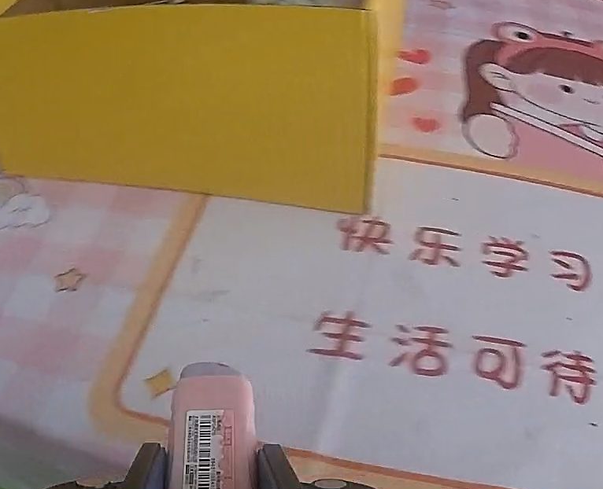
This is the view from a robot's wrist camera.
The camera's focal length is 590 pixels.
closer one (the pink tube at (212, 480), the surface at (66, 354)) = pink tube at (212, 480)
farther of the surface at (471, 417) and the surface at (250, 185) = surface at (250, 185)
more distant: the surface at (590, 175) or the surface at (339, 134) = surface at (590, 175)
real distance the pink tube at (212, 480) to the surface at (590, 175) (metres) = 0.316
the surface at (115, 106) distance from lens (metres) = 0.292
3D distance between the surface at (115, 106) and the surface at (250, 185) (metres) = 0.083
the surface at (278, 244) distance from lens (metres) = 0.304
